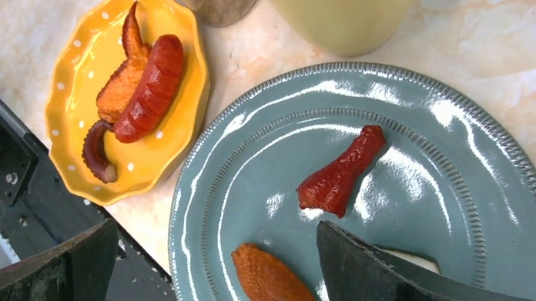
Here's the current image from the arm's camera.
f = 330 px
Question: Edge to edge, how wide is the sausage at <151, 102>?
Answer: Approx. 3.0 centimetres.

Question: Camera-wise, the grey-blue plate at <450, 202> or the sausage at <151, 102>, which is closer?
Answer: The grey-blue plate.

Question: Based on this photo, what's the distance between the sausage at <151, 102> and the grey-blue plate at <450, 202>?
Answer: Approx. 21.1 centimetres.

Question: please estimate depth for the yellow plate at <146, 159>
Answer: Approx. 28.7 centimetres.

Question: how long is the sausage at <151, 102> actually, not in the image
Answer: Approx. 9.1 centimetres.

